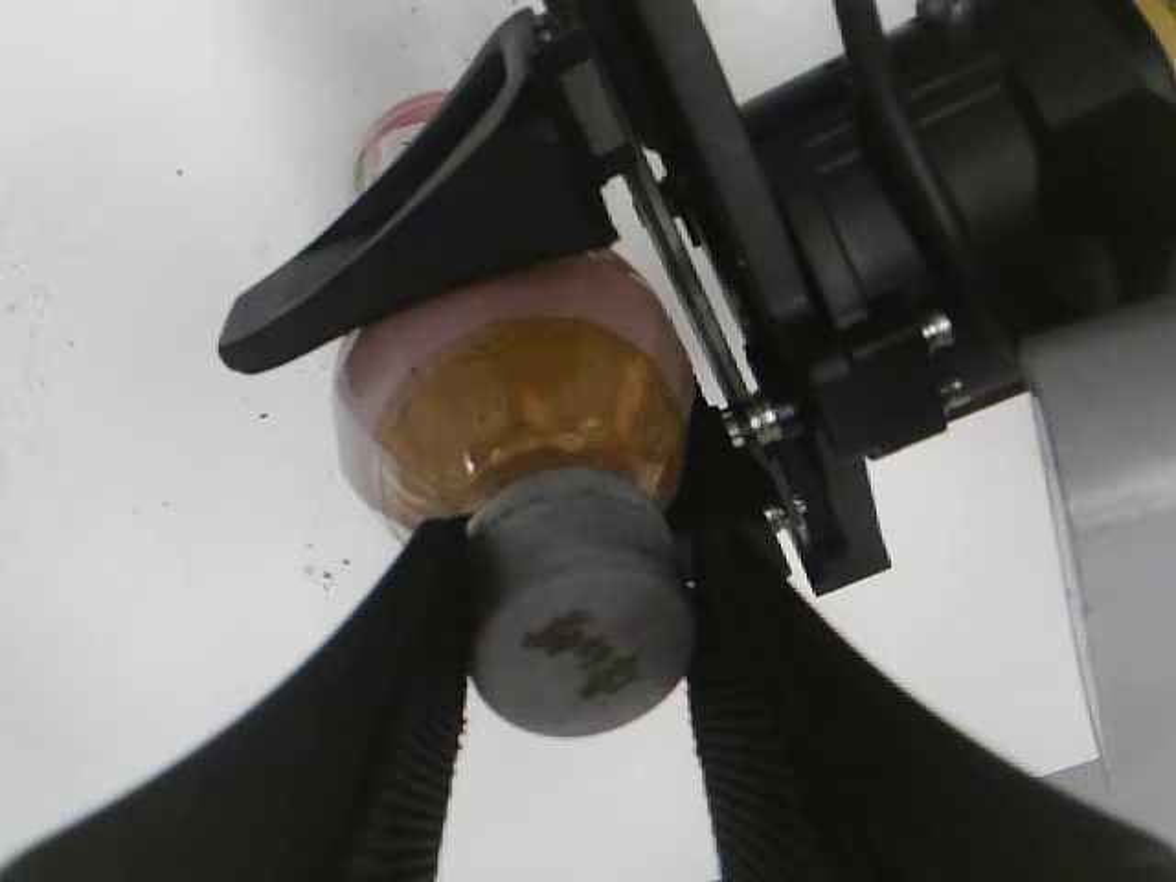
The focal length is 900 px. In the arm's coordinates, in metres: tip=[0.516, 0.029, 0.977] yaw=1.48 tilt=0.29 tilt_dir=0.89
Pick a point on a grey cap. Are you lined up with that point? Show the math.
Grey cap: at (577, 616)
Spot straight below the gripper: (583, 595)
Error right in the picture ≈ -0.005 m
Error up in the picture ≈ 0.013 m, after correcting for the viewing angle (in raw pixels, the point is below the landing spot)
Picture right, in the arm's axes = (cos(yaw), sin(yaw)) = (cos(1.48), sin(1.48)) = (0.091, 0.996)
Picture up, in the arm's axes = (-sin(yaw), cos(yaw)) = (-0.996, 0.091)
Move = error right · picture right + error up · picture up = -0.005 · (0.091, 0.996) + 0.013 · (-0.996, 0.091) = (-0.013, -0.004) m
New position = tip + move = (0.516, 0.029) + (-0.013, -0.004) = (0.503, 0.025) m
Length of the move = √((-0.013)² + (-0.004)²) = 0.014 m
Lined up (within 0.02 m)? 0.014 < 0.02, so yes
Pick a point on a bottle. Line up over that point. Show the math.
Bottle: at (508, 395)
Spot straight below the gripper: (583, 595)
Error right in the picture ≈ -0.006 m
Error up in the picture ≈ 0.018 m
Picture right, in the arm's axes = (cos(yaw), sin(yaw)) = (cos(1.48), sin(1.48)) = (0.091, 0.996)
Picture up, in the arm's axes = (-sin(yaw), cos(yaw)) = (-0.996, 0.091)
Move = error right · picture right + error up · picture up = -0.006 · (0.091, 0.996) + 0.018 · (-0.996, 0.091) = (-0.018, -0.004) m
New position = tip + move = (0.516, 0.029) + (-0.018, -0.004) = (0.498, 0.025) m
Length of the move = √((-0.018)² + (-0.004)²) = 0.018 m
Lined up to begin with (within 0.02 m)? 0.018 < 0.02, so yes
